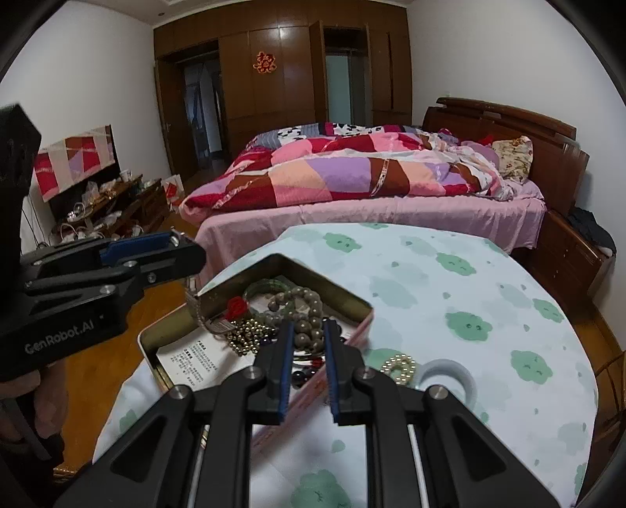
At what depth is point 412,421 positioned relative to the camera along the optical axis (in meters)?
0.063

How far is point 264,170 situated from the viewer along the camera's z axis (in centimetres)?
98.0

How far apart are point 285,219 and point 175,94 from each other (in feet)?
11.103

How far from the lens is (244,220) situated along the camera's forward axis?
834 millimetres

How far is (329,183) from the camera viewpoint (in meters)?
0.862

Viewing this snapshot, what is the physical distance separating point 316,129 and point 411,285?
1917mm

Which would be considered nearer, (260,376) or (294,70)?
(260,376)

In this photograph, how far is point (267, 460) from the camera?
0.483 ft

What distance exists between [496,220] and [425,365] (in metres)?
1.114

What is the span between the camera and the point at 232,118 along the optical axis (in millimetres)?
2635

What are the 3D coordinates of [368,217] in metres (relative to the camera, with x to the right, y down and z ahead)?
(0.236, -0.182, 0.860)

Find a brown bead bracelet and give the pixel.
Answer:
[303, 310]

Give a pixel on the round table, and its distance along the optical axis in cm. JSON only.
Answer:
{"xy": [469, 297], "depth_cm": 26.8}

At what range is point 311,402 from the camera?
0.189m

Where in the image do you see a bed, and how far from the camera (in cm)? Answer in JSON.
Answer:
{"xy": [371, 176], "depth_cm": 87.7}

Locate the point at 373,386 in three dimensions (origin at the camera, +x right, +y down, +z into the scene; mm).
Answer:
(23, 40, 70)

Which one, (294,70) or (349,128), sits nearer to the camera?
(349,128)

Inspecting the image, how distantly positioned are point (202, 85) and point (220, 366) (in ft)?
16.961

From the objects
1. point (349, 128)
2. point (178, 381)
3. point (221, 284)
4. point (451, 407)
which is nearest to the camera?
point (451, 407)

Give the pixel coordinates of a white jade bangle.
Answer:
[448,377]

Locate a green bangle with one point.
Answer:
(263,288)

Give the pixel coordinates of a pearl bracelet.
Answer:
(399,365)

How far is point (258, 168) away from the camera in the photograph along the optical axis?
1064 mm
